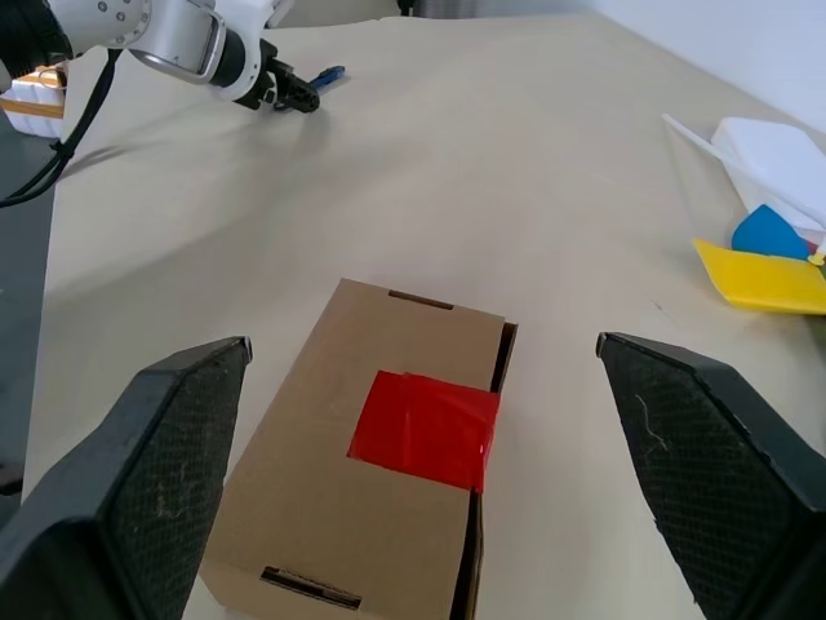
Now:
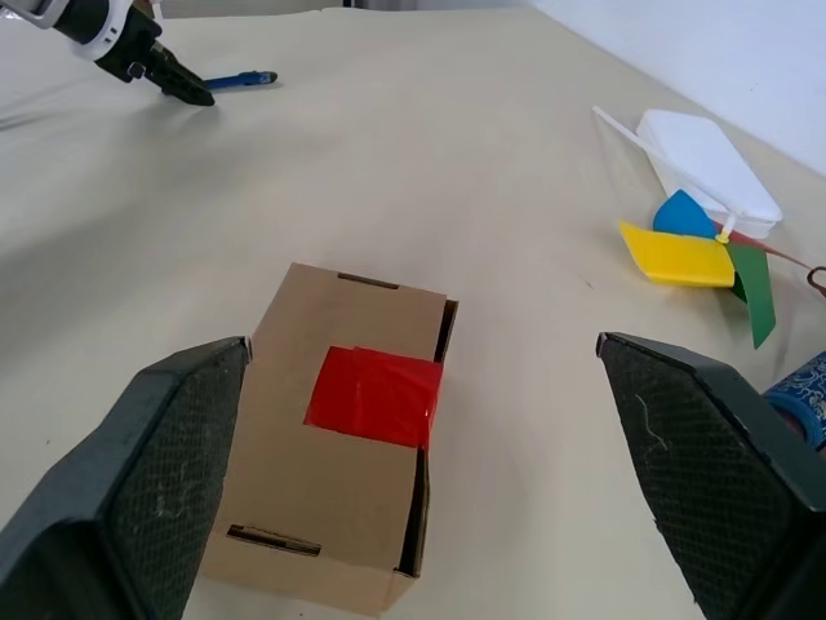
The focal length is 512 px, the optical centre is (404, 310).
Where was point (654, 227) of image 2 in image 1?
[734, 246]
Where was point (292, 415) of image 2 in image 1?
[336, 446]
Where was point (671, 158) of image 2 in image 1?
[753, 170]
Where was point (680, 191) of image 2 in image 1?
[764, 207]
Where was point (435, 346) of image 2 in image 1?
[492, 374]
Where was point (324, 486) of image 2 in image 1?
[367, 528]
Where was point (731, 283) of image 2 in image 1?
[824, 310]
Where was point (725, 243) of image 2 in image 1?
[820, 265]
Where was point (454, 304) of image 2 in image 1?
[513, 327]
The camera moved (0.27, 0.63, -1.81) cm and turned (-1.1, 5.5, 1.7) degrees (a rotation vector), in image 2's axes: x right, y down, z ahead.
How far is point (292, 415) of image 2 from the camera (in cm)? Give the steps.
In image 1: (336, 446)
Lens distortion: small
With the camera's turn undone = (336, 446) rotated by (1.1, -5.5, -1.7) degrees = (290, 440)
Disparity in y = 440 - 415 = 25 px
Pixels from centre = 440 - 310 = 130 px
Depth = (focal length · move down - pixels from centre · move ahead) / disparity = (512 · 0.63 - 130 · (-1.81)) / 25 = (322.56 - (-235.3)) / 25 = 557.86 / 25 = 22.3 cm
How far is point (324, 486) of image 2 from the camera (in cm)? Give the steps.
In image 1: (367, 528)
Lens distortion: small
With the camera's turn undone = (367, 528) rotated by (1.1, -5.5, -1.7) degrees = (324, 521)
Disparity in y = 521 - 486 = 35 px
Pixels from centre = 521 - 310 = 211 px
Depth = (focal length · move down - pixels from centre · move ahead) / disparity = (512 · 0.63 - 211 · (-1.81)) / 35 = (322.56 - (-381.91)) / 35 = 704.47 / 35 = 20.1 cm
